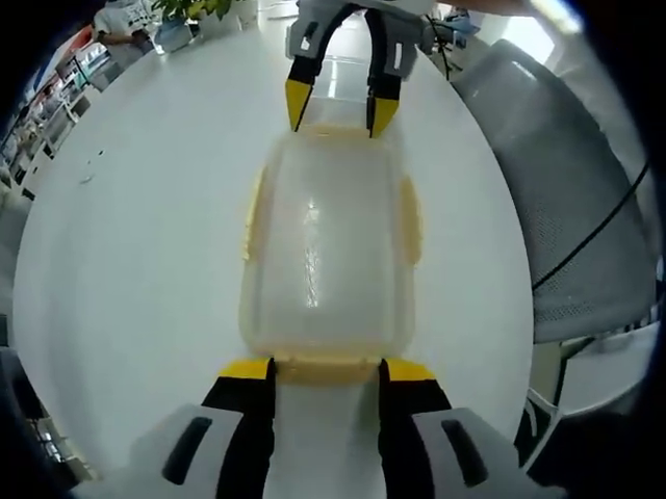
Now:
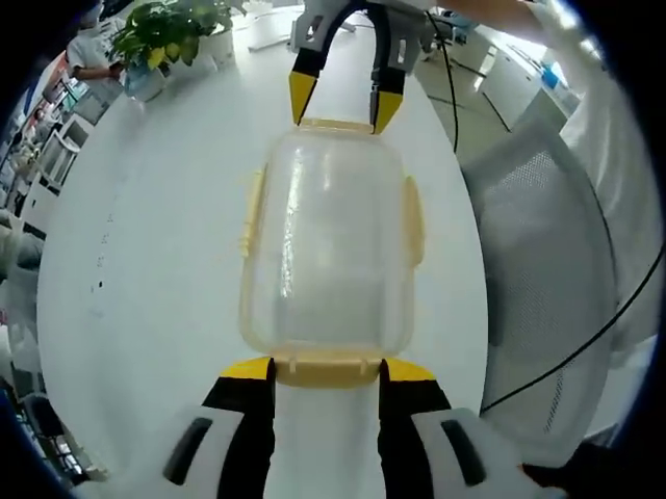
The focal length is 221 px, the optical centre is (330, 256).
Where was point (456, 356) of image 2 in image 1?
[485, 189]
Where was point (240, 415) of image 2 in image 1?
on the gripper
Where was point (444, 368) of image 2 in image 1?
[478, 197]
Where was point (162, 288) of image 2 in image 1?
[169, 127]
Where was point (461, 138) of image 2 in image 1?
hidden
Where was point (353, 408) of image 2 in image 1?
[379, 213]
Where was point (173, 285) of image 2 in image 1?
[182, 121]
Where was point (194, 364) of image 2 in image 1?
[174, 177]
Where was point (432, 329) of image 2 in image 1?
[451, 155]
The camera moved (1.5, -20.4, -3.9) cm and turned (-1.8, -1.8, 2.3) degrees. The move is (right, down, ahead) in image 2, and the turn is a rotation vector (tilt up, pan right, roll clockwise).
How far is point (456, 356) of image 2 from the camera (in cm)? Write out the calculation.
Match in image 1: (485, 189)
Lens distortion: too large to triangulate
Estimated depth ~ 21.5 cm
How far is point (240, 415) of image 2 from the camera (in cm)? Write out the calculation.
Match in image 1: it moves with the camera, so can't triangulate
Estimated depth ~ 5.7 cm
